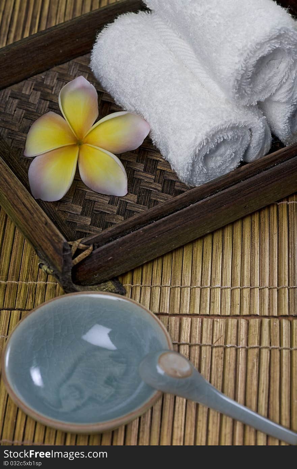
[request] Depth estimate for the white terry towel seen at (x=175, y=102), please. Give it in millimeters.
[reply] 450 millimeters.
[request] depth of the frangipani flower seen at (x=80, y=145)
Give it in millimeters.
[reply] Its depth is about 469 millimeters.
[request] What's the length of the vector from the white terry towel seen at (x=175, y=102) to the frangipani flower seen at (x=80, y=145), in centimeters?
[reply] Estimated: 6.4 centimeters.
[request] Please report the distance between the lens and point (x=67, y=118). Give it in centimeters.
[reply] 46.6 centimeters.
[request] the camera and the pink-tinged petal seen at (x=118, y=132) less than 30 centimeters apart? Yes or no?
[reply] no
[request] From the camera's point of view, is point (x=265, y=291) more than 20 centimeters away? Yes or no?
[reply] yes
